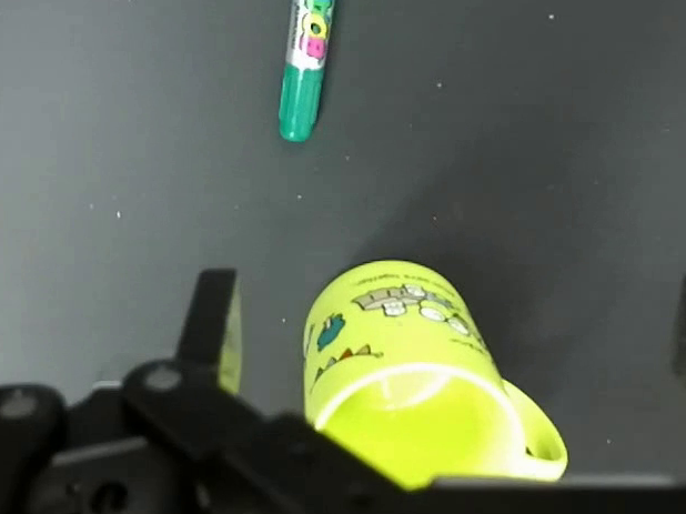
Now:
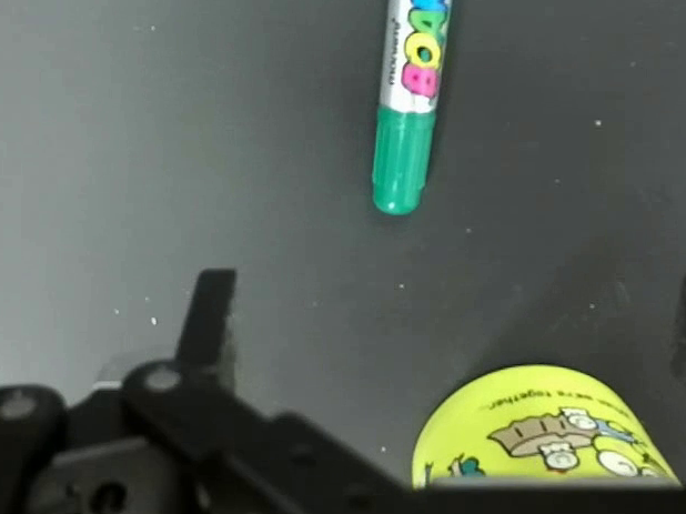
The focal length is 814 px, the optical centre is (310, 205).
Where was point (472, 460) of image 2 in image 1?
[339, 316]
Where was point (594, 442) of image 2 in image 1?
[420, 302]
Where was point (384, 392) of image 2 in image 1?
[285, 275]
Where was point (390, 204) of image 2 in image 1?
[290, 134]
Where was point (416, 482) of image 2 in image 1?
[305, 341]
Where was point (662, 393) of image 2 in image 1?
[484, 285]
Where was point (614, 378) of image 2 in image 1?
[450, 272]
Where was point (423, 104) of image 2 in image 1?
[314, 63]
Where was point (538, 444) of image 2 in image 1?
[382, 302]
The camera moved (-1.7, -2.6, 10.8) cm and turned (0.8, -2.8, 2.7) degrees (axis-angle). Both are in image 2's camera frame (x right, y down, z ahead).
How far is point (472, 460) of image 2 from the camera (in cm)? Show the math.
Match in image 1: (339, 316)
Lens distortion: small
Corrected for the turn = (339, 316) rotated by (-0.8, 2.8, -2.7) degrees = (385, 326)
Disparity in y = 326 − 460 = -134 px
Pixels from centre = 326 − 205 = 121 px
Depth = (focal length × move down − pixels from centre × move ahead) / disparity = (814 × (-2.6) − 121 × 10.8) / (-134) = (-2116.4 − 1306.8) / (-134) = -3423.2 / (-134) = 25.5 cm
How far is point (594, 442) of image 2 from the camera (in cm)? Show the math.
Match in image 1: (420, 302)
Lens distortion: small
Corrected for the turn = (420, 302) rotated by (-0.8, 2.8, -2.7) degrees = (466, 308)
Disparity in y = 308 − 442 = -134 px
Pixels from centre = 308 − 205 = 103 px
Depth = (focal length × move down − pixels from centre × move ahead) / disparity = (814 × (-2.6) − 103 × 10.8) / (-134) = (-2116.4 − 1112.4) / (-134) = -3228.8 / (-134) = 24.1 cm
